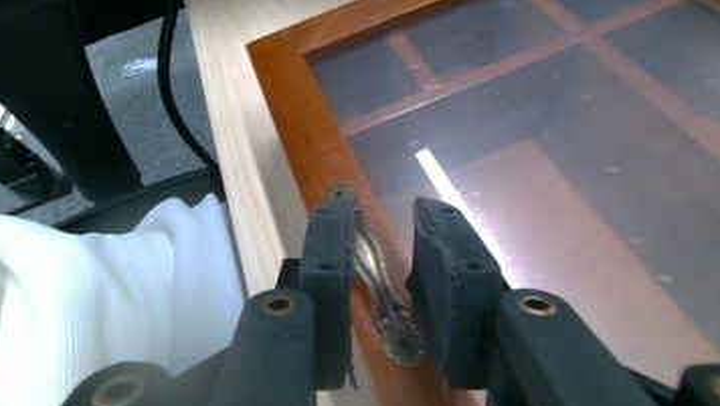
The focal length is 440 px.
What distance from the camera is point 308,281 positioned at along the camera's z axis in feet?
0.251

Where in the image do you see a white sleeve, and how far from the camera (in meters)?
(47,299), 0.235 meters

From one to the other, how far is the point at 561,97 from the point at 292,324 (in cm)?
18.3

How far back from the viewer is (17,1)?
275 mm

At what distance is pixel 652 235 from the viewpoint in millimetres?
169

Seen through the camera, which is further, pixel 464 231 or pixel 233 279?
pixel 233 279

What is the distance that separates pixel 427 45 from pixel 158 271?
0.742 feet

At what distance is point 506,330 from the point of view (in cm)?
6.9

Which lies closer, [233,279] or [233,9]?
[233,279]

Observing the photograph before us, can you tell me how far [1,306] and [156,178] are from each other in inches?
41.87

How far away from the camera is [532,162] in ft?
0.619

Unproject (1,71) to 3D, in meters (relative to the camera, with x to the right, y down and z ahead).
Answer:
(-0.270, -0.099, 0.319)

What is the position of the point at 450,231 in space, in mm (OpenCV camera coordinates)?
(18, 6, 90)

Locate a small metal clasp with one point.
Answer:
(385,303)

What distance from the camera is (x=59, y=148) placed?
39.2cm

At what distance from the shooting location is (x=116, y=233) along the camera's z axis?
405 millimetres

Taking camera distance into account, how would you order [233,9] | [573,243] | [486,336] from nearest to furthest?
[486,336] < [573,243] < [233,9]

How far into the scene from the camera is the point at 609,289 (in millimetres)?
159

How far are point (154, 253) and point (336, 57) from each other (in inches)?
7.52
